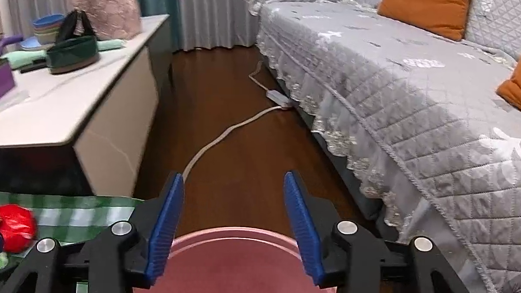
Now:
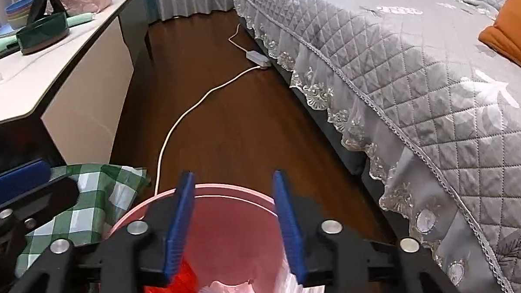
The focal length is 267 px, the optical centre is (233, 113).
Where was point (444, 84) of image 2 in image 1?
[464, 141]
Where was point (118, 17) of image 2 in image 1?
[148, 47]
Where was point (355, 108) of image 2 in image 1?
[376, 158]
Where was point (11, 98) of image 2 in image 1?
[40, 120]
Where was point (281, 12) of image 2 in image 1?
[308, 57]
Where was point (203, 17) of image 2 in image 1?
[225, 51]
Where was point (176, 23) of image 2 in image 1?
[198, 54]
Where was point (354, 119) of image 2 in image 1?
[374, 168]
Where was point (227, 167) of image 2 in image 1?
[244, 205]
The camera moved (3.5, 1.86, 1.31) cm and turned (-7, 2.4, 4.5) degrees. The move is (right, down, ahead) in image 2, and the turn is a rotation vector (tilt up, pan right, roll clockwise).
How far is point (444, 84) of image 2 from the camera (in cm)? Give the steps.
Same point in image 1: (464, 141)
Lens distortion: too large to triangulate
Estimated depth ≈ 26.5 cm
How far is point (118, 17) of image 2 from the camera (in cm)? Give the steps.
Same point in image 1: (148, 47)
Lens distortion: too large to triangulate
Estimated depth ≈ 74.3 cm
